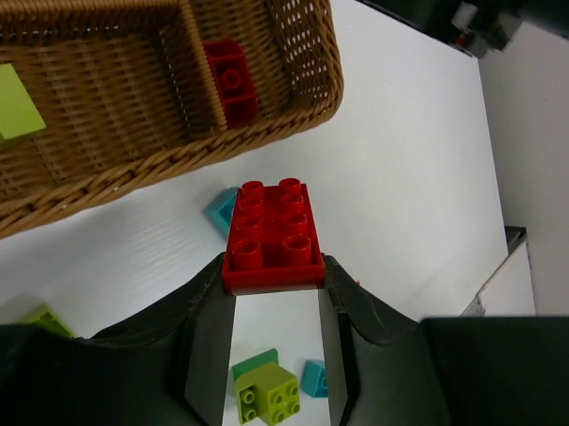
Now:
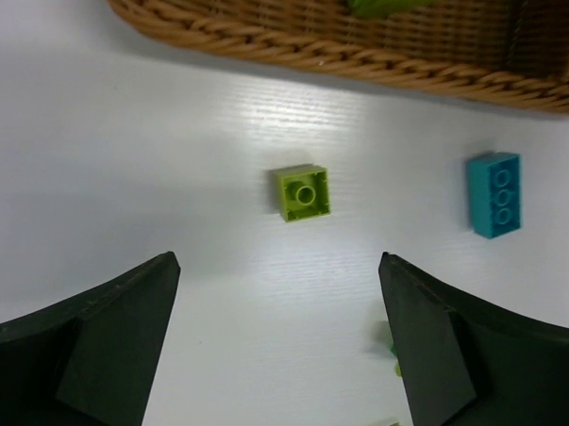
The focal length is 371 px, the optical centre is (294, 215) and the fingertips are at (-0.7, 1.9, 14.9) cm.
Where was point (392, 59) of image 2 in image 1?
[30, 201]
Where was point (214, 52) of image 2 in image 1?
out of view
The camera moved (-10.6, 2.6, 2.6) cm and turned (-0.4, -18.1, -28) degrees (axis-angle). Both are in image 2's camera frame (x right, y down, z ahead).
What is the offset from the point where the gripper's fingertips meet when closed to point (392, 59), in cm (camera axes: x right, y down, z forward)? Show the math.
In image 1: (30, 201)
Lens distortion: small
Corrected for the turn = (30, 201) rotated by (0.4, 18.1, 28) degrees = (205, 121)
Disparity in x = 205 − 392 = -187 px
Pixels from centre = 205 − 294 = -89 px
Depth = (focal length × move right − pixels from centre × move ahead) ÷ disparity = (371 × (-10.6) − (-89) × 2.6) ÷ (-187) = (-3932.6 − (-231.4)) ÷ (-187) = -3701.2 ÷ (-187) = 19.8 cm
Right of the camera = (x − centre x) × depth ÷ focal length = (392 − 294) × 19.8 ÷ 371 = 5.2 cm
Down from the camera = (y − centre y) × depth ÷ focal length = (59 − 215) × 19.8 ÷ 371 = -8.3 cm
From the fingertips = (right, down, depth) − fingertips = (5.2, -8.3, 19.8) − (-0.7, 1.9, 14.9) = (5.9, -10.2, 4.9) cm
Between the fingers? no
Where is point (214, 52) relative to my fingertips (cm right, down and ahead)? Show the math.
In image 1: out of view, so can't triangulate
Estimated depth ≈ 17.2 cm
Right of the camera = (x − centre x) × depth ÷ focal length = (214 − 294) × 17.2 ÷ 371 = -3.7 cm
Down from the camera = (y − centre y) × depth ÷ focal length = (52 − 215) × 17.2 ÷ 371 = -7.6 cm
From the fingertips = (right, down, depth) − fingertips = (-3.7, -7.6, 17.2) − (-0.7, 1.9, 14.9) = (-3.0, -9.5, 2.3) cm
Between the fingers? no
